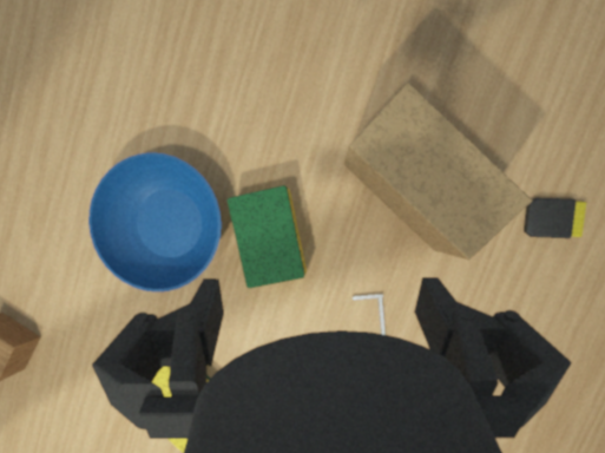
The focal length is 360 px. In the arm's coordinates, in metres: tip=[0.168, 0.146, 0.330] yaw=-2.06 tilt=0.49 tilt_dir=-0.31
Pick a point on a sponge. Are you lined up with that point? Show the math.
Sponge: at (267, 236)
Going straight down, the gripper lands at: (325, 250)
Offset right in the image: about -0.054 m
Offset up in the image: about 0.017 m
Image right, in the arm's axes = (cos(yaw), sin(yaw)) = (cos(-2.06), sin(-2.06)) = (-0.470, -0.883)
Image up, in the arm's axes = (-sin(yaw), cos(yaw)) = (0.883, -0.470)
Move = offset right * image right + offset up * image up = -0.054 * (-0.470, -0.883) + 0.017 * (0.883, -0.470) = (0.040, 0.040) m
Goal = tip + move = (0.168, 0.146) + (0.040, 0.040) = (0.208, 0.186) m
Length of the move = sqrt(0.040^2 + 0.040^2) = 0.057 m
Lined up (within 0.02 m)? 0.057 >= 0.02, so no
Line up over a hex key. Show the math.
Hex key: at (380, 307)
Going straight down, the gripper lands at: (325, 250)
Offset right in the image: about 0.056 m
Offset up in the image: about -0.057 m
Image right, in the arm's axes = (cos(yaw), sin(yaw)) = (cos(-2.06), sin(-2.06)) = (-0.470, -0.883)
Image up, in the arm's axes = (-sin(yaw), cos(yaw)) = (0.883, -0.470)
Move = offset right * image right + offset up * image up = 0.056 * (-0.470, -0.883) + (-0.057) * (0.883, -0.470) = (-0.077, -0.023) m
Goal = tip + move = (0.168, 0.146) + (-0.077, -0.023) = (0.091, 0.123) m
Length of the move = sqrt((-0.077)^2 + (-0.023)^2) = 0.080 m
Lined up already (within 0.02 m)? 0.080 >= 0.02, so no
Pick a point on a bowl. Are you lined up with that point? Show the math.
Bowl: at (155, 222)
Going straight down, the gripper lands at: (325, 250)
Offset right in the image: about -0.181 m
Offset up in the image: about 0.031 m
Image right, in the arm's axes = (cos(yaw), sin(yaw)) = (cos(-2.06), sin(-2.06)) = (-0.470, -0.883)
Image up, in the arm's axes = (-sin(yaw), cos(yaw)) = (0.883, -0.470)
Move = offset right * image right + offset up * image up = -0.181 * (-0.470, -0.883) + 0.031 * (0.883, -0.470) = (0.112, 0.145) m
Goal = tip + move = (0.168, 0.146) + (0.112, 0.145) = (0.280, 0.291) m
Length of the move = sqrt(0.112^2 + 0.145^2) = 0.183 m
Lined up (within 0.02 m)? 0.183 >= 0.02, so no
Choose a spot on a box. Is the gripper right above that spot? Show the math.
Box: at (434, 176)
Going straight down, the gripper lands at: (325, 250)
Offset right in the image: about 0.081 m
Offset up in the image: about 0.062 m
Image right, in the arm's axes = (cos(yaw), sin(yaw)) = (cos(-2.06), sin(-2.06)) = (-0.470, -0.883)
Image up, in the arm's axes = (-sin(yaw), cos(yaw)) = (0.883, -0.470)
Move = offset right * image right + offset up * image up = 0.081 * (-0.470, -0.883) + 0.062 * (0.883, -0.470) = (0.017, -0.101) m
Goal = tip + move = (0.168, 0.146) + (0.017, -0.101) = (0.185, 0.045) m
Length of the move = sqrt(0.017^2 + (-0.101)^2) = 0.102 m
Lined up (within 0.02 m)? 0.102 >= 0.02, so no
